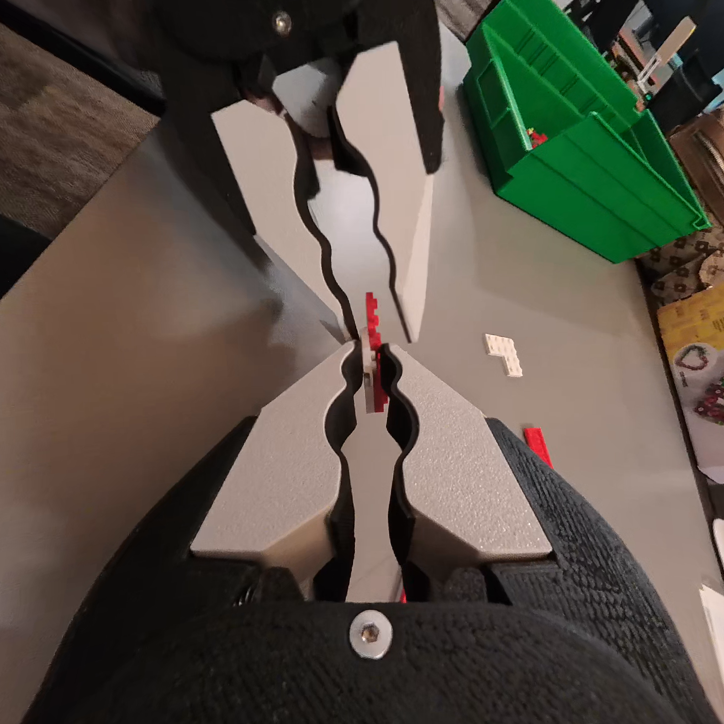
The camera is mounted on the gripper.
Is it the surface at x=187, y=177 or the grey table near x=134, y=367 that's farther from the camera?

The surface at x=187, y=177 sits farther back.

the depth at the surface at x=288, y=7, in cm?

12.0 cm or so.

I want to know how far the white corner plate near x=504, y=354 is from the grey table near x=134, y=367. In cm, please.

Best guess: 23.9 cm.

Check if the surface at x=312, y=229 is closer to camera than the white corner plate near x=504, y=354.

Yes

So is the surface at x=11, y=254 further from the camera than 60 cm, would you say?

No

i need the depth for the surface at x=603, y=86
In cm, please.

The surface at x=603, y=86 sits about 48.5 cm away.

